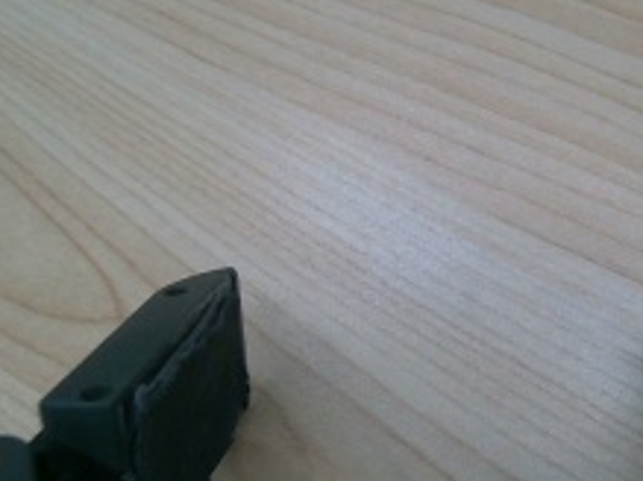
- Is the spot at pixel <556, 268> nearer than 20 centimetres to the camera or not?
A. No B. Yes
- B. Yes
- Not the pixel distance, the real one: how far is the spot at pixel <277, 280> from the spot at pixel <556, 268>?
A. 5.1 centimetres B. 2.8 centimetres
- A. 5.1 centimetres
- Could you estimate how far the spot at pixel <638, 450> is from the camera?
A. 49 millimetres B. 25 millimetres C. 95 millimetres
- C. 95 millimetres
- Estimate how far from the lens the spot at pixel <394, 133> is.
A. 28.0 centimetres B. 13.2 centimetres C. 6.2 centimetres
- B. 13.2 centimetres
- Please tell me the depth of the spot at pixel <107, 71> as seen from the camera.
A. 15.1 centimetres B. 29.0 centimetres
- A. 15.1 centimetres
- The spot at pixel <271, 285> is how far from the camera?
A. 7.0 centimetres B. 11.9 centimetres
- B. 11.9 centimetres
